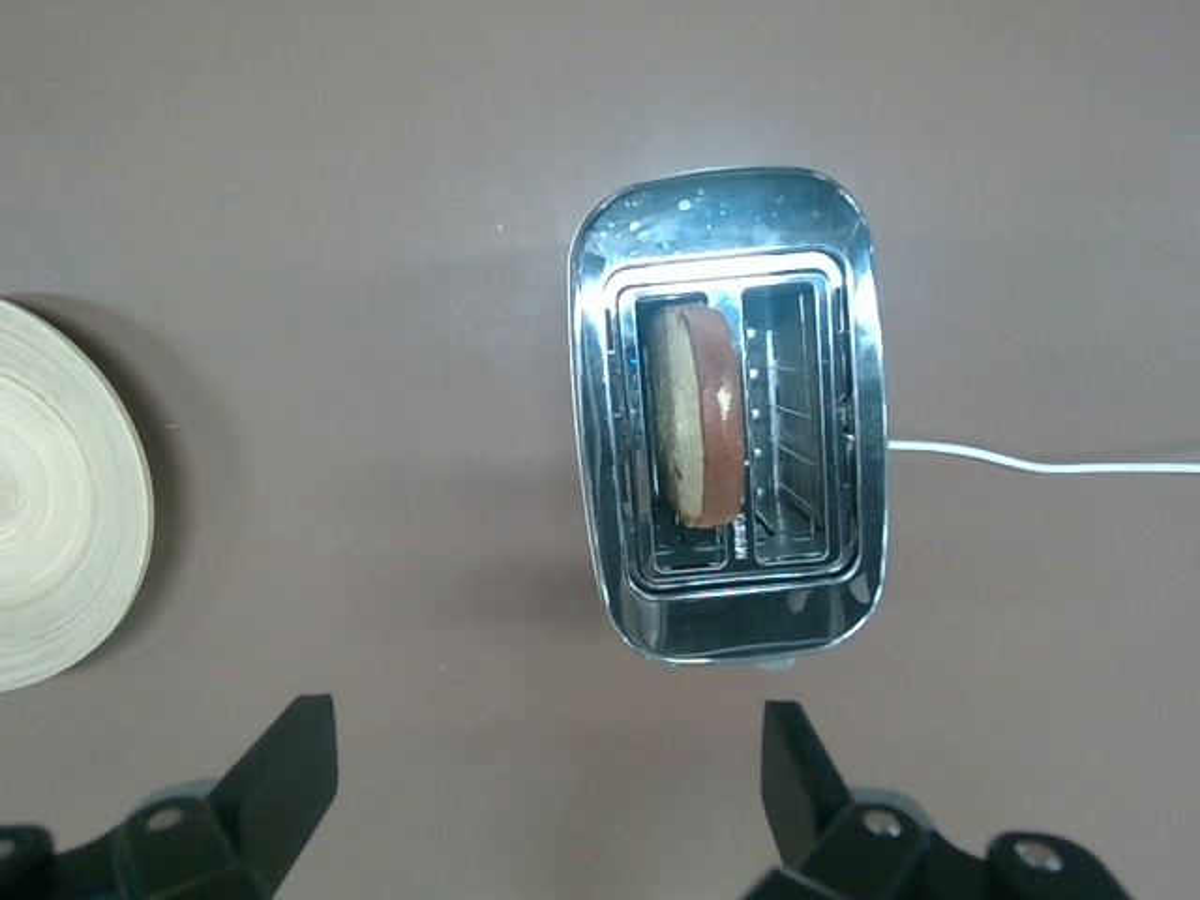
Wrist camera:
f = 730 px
Q1. How far does the toaster extend at its longest? A rough figure will do. Spell it out.
A1. twenty-five centimetres

Q2. With the gripper opened to 7 centimetres, will the toaster fit between the fingers?
A2. no

Q3. What distance separates the toaster seen at <764, 244> from the bread seen at <694, 357>? A rough figure will do. Spell it out.
A3. eight centimetres

